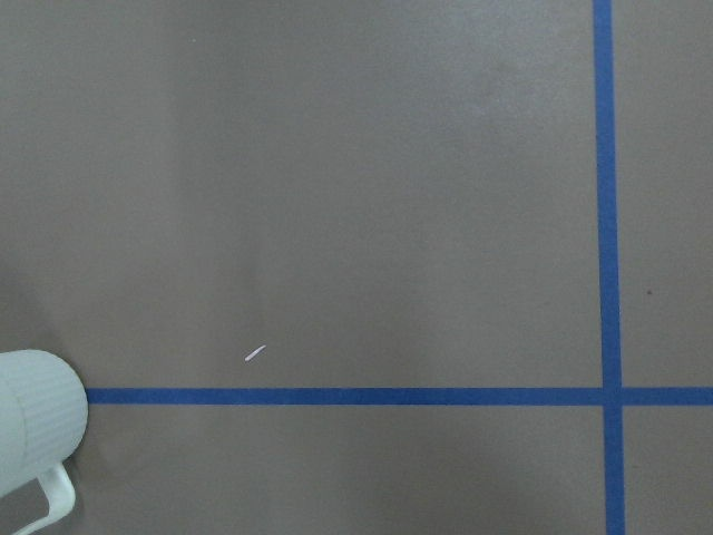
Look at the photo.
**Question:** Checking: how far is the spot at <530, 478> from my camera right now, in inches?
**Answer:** 11.4

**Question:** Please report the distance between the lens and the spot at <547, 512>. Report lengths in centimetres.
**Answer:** 28.8

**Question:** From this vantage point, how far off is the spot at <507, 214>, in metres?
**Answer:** 0.293

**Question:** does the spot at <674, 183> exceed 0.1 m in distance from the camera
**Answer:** Yes

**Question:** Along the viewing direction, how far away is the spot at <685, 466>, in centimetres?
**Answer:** 27.9

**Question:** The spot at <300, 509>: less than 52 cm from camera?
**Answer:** Yes

